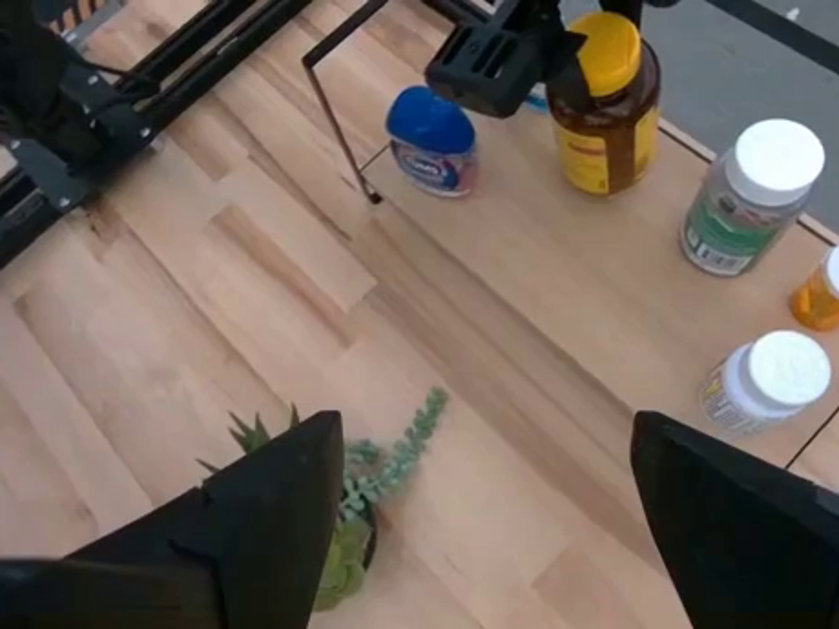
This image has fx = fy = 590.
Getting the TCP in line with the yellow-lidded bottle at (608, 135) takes 10 cm to the right and 4 cm up.
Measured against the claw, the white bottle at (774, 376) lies right.
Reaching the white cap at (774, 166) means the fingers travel 19 cm to the right, 3 cm up and 27 cm forward.
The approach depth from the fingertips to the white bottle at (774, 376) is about 21 cm.
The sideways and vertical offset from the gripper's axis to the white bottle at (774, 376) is 18 cm to the right and 8 cm down.
